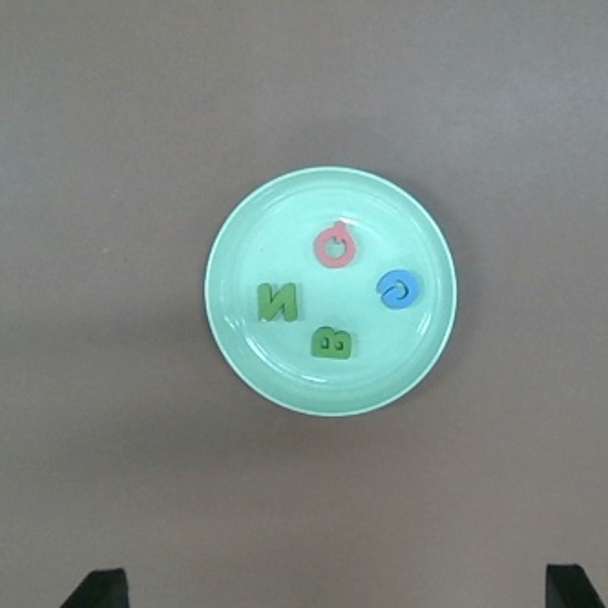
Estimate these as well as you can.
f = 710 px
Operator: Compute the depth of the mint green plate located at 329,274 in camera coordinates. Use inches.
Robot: Depth: 22.6 inches.
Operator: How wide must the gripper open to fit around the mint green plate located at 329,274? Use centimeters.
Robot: That'd be about 19.8 centimeters.
